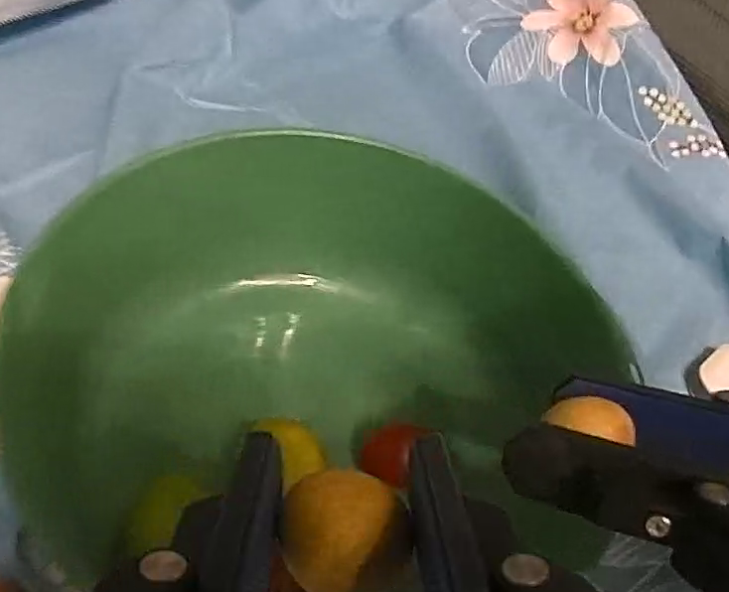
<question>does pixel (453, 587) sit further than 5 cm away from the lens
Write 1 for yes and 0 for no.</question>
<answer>1</answer>
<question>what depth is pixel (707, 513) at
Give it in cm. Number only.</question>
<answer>9.4</answer>
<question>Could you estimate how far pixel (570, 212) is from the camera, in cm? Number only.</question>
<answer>40.5</answer>
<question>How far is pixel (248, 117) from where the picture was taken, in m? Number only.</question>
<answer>0.380</answer>
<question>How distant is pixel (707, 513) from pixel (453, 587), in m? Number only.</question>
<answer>0.055</answer>
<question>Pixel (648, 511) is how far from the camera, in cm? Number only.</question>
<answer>10.5</answer>
